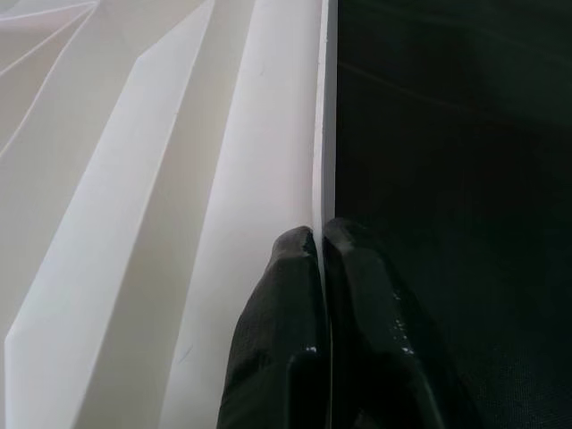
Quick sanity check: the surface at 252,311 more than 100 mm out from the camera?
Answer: Nope
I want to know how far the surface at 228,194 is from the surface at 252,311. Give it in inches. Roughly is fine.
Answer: 3 in
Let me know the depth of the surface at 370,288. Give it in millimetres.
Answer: 63 mm
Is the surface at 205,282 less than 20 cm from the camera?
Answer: Yep
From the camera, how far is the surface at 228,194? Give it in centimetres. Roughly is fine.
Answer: 15 cm
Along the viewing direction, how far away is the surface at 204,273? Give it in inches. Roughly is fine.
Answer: 5 in
